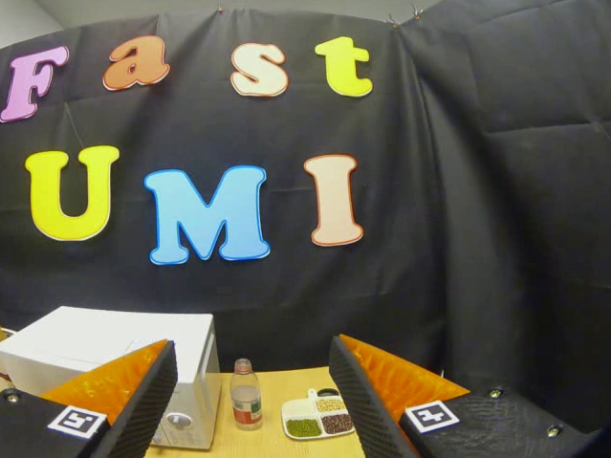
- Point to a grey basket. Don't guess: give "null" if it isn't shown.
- null
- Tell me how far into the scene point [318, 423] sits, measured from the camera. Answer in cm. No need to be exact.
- Point [318, 423] sits about 54 cm away.
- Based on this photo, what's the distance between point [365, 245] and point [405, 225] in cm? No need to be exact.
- About 15 cm apart.
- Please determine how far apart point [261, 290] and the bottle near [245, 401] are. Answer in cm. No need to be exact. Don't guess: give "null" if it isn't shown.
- Just about 41 cm.
